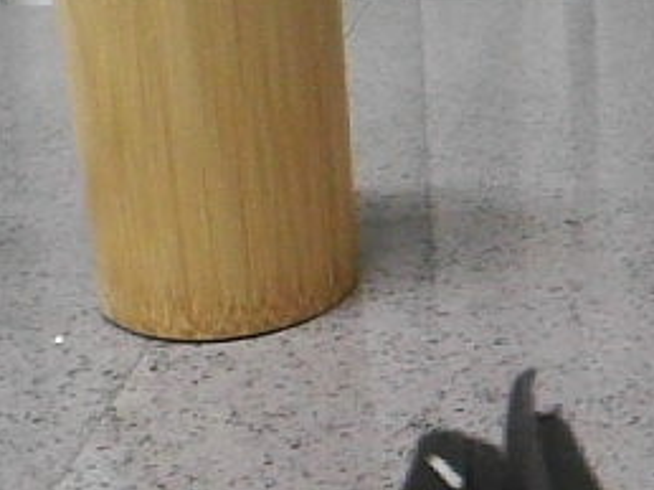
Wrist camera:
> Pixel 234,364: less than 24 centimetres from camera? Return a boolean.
false
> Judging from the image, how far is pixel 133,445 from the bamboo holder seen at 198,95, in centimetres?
9.3 centimetres
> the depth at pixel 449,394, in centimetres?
It's roughly 33.1 centimetres from the lens.
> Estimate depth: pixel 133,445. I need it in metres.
That's 0.325 metres.
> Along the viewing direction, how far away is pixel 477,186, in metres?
0.468 metres from the camera.
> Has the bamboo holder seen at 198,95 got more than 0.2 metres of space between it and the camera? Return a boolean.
true
